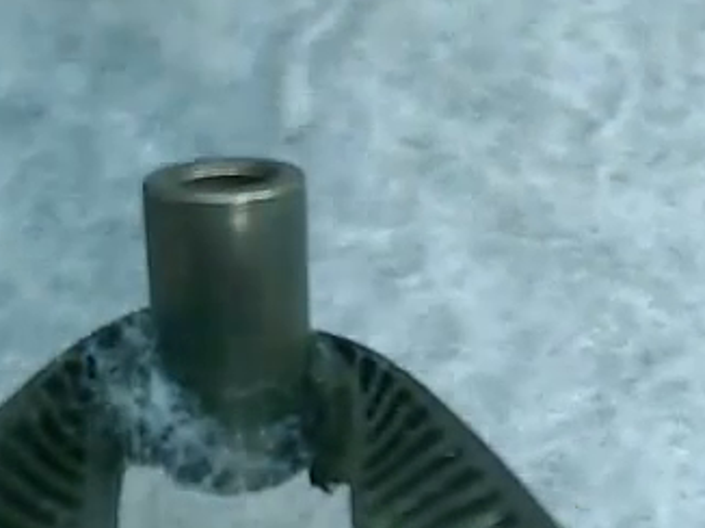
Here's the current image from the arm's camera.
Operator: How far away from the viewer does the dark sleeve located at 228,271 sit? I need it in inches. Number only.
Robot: 3.9
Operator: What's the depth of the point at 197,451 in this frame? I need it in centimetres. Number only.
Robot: 10.6
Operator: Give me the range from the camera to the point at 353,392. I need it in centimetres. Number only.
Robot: 11.1
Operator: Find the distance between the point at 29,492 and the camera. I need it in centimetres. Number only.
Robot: 9.3
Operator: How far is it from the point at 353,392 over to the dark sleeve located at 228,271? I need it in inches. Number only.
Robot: 0.9
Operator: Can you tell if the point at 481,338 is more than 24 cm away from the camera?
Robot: nope
